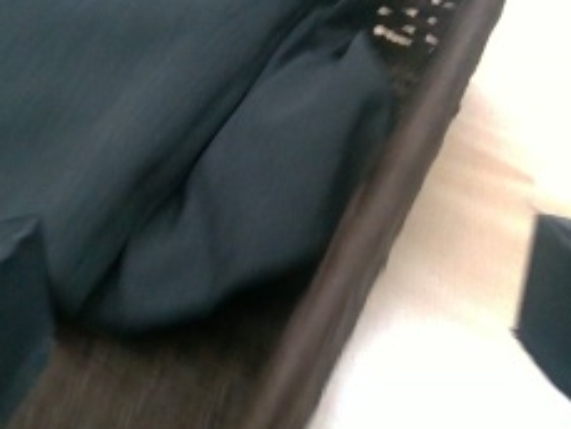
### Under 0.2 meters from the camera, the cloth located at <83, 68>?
no

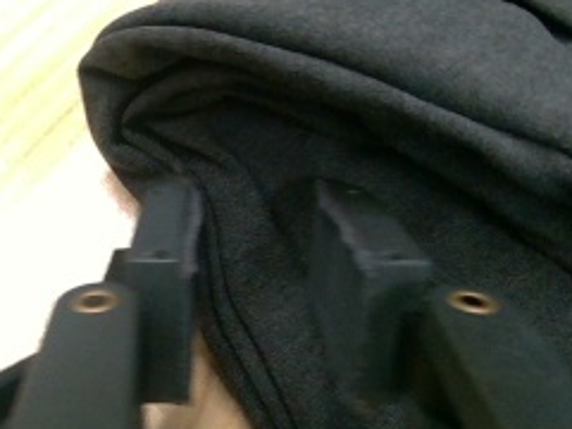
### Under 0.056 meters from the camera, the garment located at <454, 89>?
no

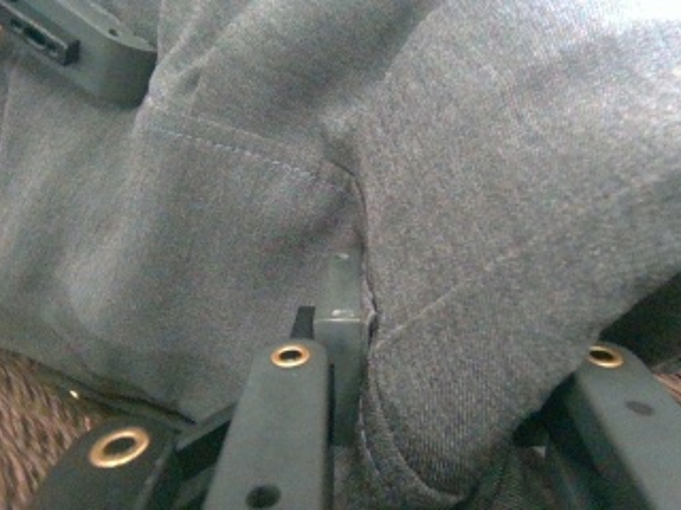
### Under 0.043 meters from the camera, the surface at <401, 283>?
no

